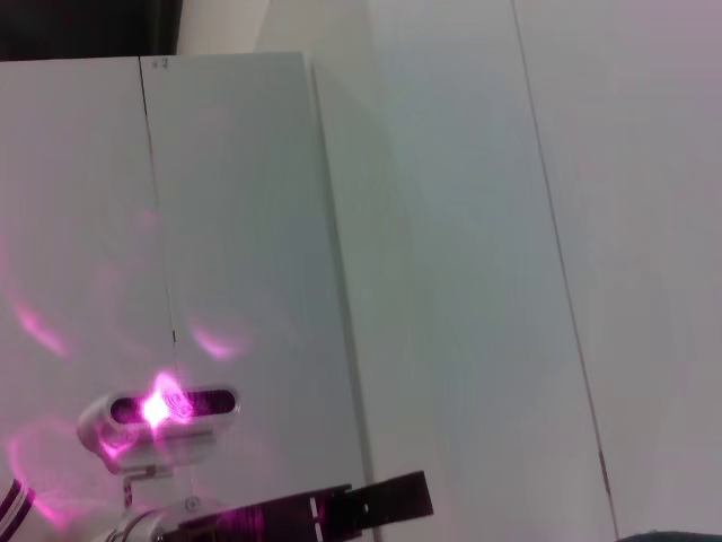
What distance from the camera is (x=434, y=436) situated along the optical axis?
3.551 feet

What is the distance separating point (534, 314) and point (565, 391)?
0.09 metres

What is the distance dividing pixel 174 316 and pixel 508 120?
81.4 centimetres

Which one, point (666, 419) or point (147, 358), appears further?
point (147, 358)

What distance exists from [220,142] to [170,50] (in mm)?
1626

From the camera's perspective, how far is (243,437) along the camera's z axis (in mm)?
1336

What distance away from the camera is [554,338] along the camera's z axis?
769mm

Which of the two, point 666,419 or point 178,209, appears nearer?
point 666,419

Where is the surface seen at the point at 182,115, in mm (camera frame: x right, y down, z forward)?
(-383, -325, 1413)

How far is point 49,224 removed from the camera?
51.92 inches

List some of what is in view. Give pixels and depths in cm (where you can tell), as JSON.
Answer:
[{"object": "pink glow", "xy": [157, 412]}, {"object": "white cabinet", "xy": [226, 282], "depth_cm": 137.9}]

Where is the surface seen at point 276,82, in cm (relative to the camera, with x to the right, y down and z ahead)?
(-19.5, -40.8, 146.4)

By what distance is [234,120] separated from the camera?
4.706 ft

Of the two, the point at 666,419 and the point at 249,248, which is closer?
the point at 666,419

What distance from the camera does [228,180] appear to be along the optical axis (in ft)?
4.63

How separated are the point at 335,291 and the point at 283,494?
16.18 inches

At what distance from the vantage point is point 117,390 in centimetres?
129.9

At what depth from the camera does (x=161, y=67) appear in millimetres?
1420
